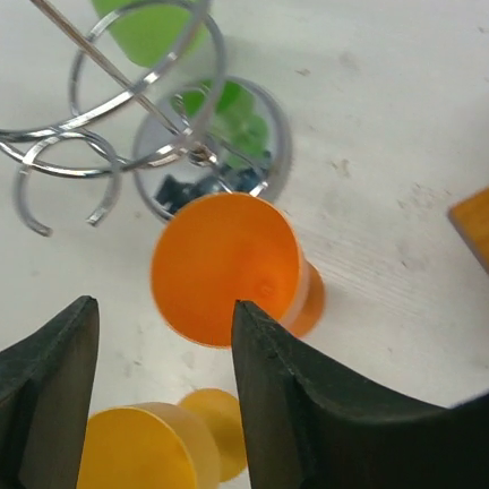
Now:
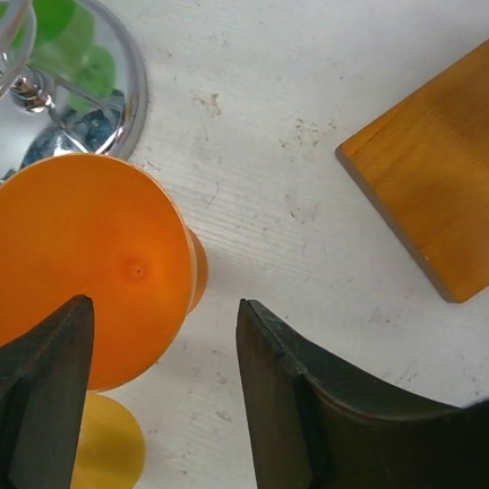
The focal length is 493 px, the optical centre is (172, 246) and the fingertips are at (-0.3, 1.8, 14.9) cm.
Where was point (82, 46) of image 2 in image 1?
[242, 118]
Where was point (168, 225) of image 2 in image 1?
[290, 255]
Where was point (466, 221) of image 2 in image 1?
out of view
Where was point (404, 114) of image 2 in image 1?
out of view
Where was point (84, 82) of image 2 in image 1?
[241, 145]
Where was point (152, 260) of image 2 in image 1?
[278, 283]
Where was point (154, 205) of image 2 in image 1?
[282, 237]
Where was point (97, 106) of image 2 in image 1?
[250, 165]
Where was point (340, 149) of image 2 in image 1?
[451, 212]
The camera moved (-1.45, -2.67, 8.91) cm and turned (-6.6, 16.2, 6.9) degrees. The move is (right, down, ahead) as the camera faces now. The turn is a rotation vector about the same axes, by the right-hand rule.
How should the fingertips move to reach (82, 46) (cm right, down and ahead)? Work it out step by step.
Match in image 1: (242, 118)
Lens distortion: small, but the point shifts too little to triangulate reliably
Depth by eye: about 33.1 cm
Right of the camera = (x - centre x) * depth / focal length = (82 - 172) * 33.1 / 493 = -6.0 cm
Down from the camera = (y - centre y) * depth / focal length = (46 - 246) * 33.1 / 493 = -13.4 cm
Offset = (right, down, depth) - fingertips = (-6.0, -13.4, 33.1) - (-0.3, 1.8, 14.9) = (-5.7, -15.2, 18.2) cm
Would closing now pinch that exact spot? no
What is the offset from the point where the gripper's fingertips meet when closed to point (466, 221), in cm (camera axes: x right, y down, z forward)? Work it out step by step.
Match in image 1: out of view, so can't triangulate
Depth by eye: about 29.2 cm
Right of the camera: about 17.6 cm
Down from the camera: about -1.5 cm
Offset = (right, down, depth) - fingertips = (17.6, -1.5, 29.2) - (-0.3, 1.8, 14.9) = (17.9, -3.3, 14.3) cm
Would closing now pinch that exact spot? no
